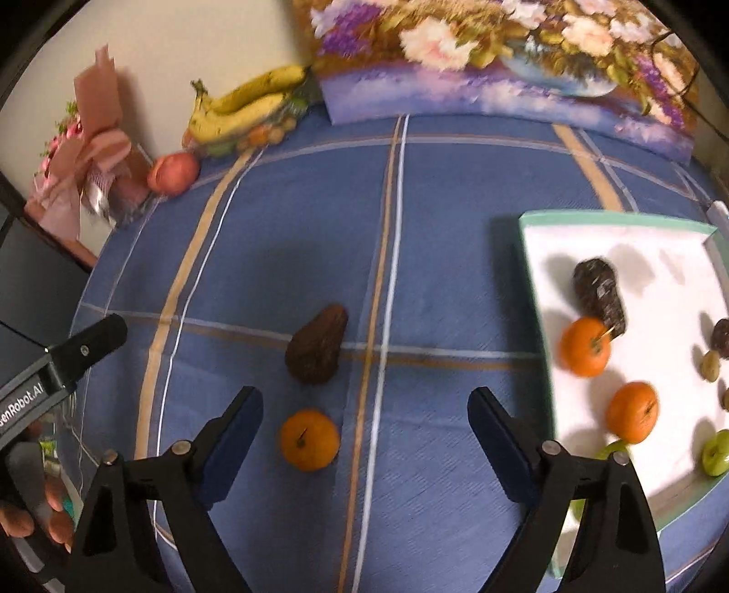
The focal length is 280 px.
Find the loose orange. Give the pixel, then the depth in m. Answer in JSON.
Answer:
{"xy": [310, 439], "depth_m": 0.141}

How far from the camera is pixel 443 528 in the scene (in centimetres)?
12.4

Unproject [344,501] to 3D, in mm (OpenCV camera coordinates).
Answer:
(-12, 116, 145)

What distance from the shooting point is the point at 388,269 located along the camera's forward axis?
0.661ft

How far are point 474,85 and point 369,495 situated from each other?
0.412m

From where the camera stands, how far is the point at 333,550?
13.1 centimetres

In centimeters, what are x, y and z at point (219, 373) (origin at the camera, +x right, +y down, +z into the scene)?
(-11.7, 4.9, 20.2)

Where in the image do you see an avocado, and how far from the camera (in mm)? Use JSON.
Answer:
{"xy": [316, 345], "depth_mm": 166}

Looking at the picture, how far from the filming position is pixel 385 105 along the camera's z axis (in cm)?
28.0

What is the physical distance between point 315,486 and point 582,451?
0.172 metres

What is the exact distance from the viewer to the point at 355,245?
0.217 m

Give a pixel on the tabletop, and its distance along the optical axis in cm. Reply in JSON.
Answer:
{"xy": [456, 255], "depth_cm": 19.2}

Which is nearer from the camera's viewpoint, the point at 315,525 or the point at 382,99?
the point at 315,525

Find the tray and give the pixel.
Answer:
[610,219]

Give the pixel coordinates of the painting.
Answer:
[501,59]

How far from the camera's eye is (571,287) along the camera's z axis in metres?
0.157

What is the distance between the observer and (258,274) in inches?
9.13

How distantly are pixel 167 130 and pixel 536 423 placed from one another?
0.707 m

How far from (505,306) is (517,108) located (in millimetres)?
276

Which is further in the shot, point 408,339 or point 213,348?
point 213,348

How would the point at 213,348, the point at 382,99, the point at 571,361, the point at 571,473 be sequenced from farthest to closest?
the point at 382,99 → the point at 213,348 → the point at 571,361 → the point at 571,473

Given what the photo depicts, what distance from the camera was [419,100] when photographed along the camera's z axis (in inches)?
10.47
